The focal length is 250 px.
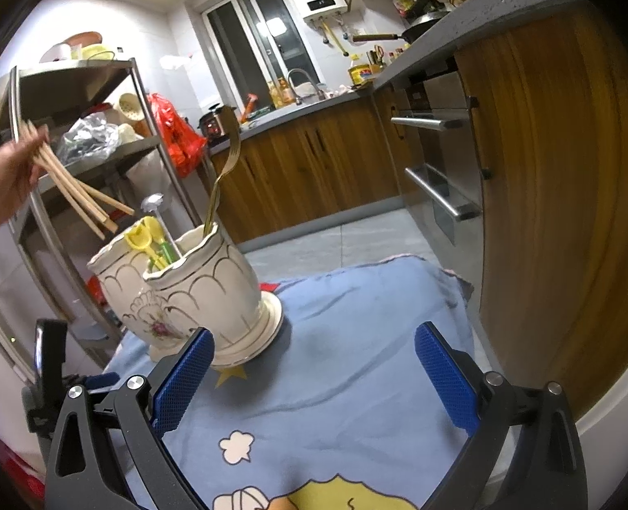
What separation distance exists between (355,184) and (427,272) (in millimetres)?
1321

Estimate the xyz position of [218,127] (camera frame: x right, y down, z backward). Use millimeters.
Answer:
(-640, -852, -1442)

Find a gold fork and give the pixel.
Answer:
[223, 172]

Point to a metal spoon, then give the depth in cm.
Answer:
[154, 203], 20.9 cm

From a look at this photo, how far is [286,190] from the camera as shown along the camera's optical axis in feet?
5.051

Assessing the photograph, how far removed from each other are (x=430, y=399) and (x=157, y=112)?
1622mm

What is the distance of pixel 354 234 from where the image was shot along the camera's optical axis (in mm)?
1468

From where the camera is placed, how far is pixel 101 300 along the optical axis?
0.530m

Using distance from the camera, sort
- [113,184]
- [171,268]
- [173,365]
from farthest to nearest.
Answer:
[113,184] → [171,268] → [173,365]

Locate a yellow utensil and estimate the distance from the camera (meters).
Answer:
[142,237], 0.189 meters

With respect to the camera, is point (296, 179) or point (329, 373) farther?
point (296, 179)

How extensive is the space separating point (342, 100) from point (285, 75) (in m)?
0.894

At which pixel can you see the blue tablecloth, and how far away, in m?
(356, 356), 0.182 m

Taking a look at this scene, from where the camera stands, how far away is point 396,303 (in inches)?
8.43

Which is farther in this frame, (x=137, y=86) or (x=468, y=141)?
(x=137, y=86)

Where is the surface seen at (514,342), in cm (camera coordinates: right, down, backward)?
(40.5, 17.6, -36.6)

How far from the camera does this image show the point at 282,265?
147.4 centimetres

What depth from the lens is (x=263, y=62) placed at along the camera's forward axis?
64.72 inches

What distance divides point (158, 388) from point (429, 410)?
0.147 meters

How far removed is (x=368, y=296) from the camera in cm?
23.4

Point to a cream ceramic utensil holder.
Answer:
[201,290]

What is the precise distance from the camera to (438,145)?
1.851 feet
